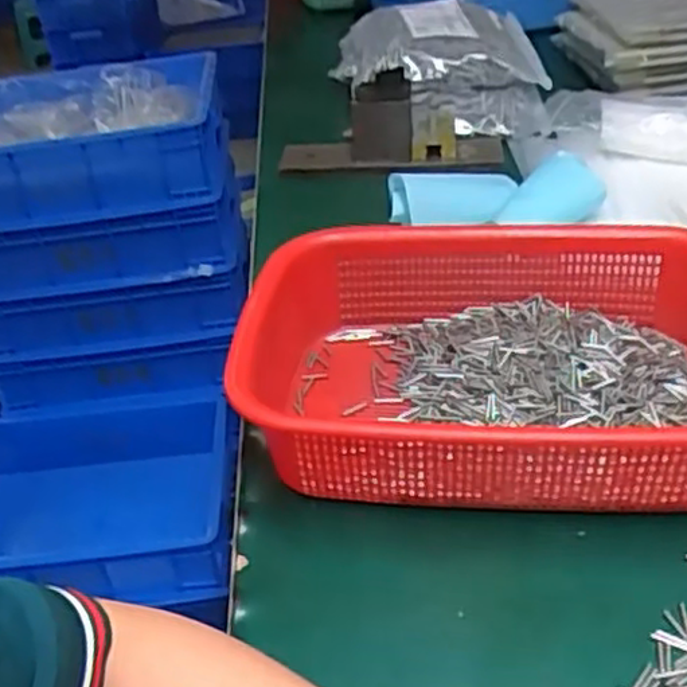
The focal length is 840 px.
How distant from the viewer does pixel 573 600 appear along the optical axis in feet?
1.299

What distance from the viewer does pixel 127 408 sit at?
49.93 inches

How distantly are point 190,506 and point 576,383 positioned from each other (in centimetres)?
90.2

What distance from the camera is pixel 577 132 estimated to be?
30.99 inches

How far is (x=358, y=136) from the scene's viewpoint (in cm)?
83.8

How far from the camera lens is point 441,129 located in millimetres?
803

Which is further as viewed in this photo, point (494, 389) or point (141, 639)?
point (494, 389)

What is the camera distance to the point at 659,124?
74.8cm

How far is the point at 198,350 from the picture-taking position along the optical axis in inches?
48.60

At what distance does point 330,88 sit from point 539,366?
0.986 metres

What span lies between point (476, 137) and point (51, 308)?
64.9cm

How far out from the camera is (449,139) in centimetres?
81.1

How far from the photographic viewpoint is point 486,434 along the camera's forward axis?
0.395m

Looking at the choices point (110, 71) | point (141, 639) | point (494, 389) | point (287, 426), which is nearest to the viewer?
point (141, 639)

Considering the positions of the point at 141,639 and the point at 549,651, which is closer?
the point at 141,639

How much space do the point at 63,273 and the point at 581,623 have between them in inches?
36.69

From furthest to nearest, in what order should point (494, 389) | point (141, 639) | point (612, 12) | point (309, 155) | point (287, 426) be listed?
point (612, 12) > point (309, 155) > point (494, 389) > point (287, 426) > point (141, 639)

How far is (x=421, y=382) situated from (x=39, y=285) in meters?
0.791

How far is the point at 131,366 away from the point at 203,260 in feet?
0.679

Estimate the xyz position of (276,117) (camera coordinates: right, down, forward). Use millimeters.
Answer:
(-120, -400, 1528)

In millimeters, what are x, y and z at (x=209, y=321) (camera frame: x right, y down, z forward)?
(-194, -30, 1215)

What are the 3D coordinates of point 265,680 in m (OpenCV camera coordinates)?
(-0.030, 0.130, 0.315)

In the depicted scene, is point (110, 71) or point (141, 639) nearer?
point (141, 639)
